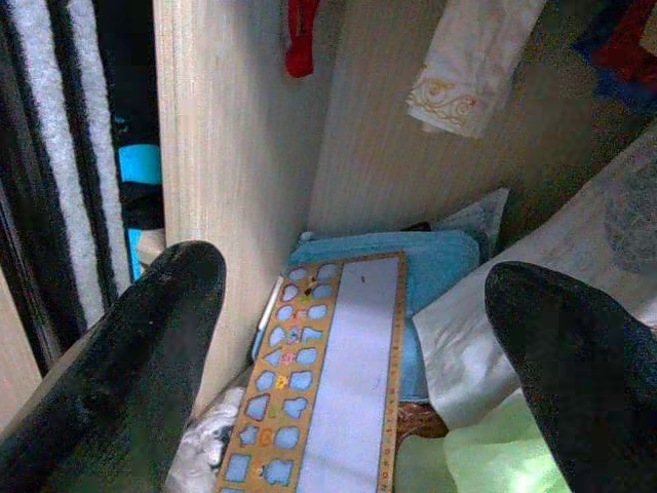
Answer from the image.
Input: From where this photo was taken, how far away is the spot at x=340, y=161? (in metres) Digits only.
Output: 0.624
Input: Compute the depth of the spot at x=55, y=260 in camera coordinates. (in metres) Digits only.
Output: 0.199
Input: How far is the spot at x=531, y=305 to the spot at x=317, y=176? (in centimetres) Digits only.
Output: 57.9
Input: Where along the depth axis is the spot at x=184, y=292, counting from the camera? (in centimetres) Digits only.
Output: 7.6
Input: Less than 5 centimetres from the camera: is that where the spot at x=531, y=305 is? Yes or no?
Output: No.
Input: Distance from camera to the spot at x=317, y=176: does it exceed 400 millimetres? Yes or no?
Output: Yes.
